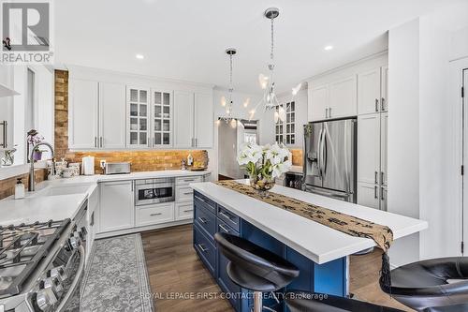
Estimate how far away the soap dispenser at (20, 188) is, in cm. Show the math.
Edges: (19, 177), (19, 199)
Physical size: about 20.0 cm
Apparent size = 199 - 177 = 22 px
Focal length: about 220 px
Depth = focal length * physical size / apparent size = 220 * 20.0 / 22 = 200.0 cm
